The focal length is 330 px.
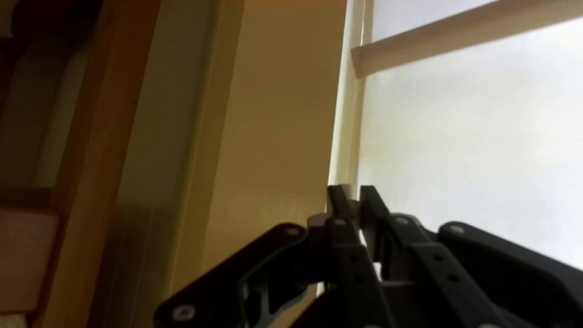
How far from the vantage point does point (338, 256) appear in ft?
0.325

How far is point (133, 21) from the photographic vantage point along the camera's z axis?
0.400 meters

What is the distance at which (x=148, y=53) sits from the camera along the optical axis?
0.414 m

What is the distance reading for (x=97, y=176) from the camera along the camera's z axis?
37.2cm

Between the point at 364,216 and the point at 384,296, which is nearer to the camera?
the point at 384,296

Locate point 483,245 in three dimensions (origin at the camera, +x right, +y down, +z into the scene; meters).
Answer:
(0.063, 0.026, 0.111)

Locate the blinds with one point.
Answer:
(473, 123)

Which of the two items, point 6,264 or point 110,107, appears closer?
point 6,264

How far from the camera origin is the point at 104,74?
1.240 ft

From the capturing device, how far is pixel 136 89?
1.329 feet

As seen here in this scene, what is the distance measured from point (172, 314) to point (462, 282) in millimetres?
75

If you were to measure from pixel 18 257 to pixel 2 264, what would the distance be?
0.48 inches

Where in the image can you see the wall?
[278,105]

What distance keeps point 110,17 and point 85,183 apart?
19.6cm

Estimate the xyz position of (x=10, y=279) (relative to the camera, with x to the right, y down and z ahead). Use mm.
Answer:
(-264, 106, 312)

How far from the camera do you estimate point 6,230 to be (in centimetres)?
31.0

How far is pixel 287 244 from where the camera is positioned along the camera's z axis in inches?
4.43

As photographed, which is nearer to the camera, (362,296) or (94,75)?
(362,296)

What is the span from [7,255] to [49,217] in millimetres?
46
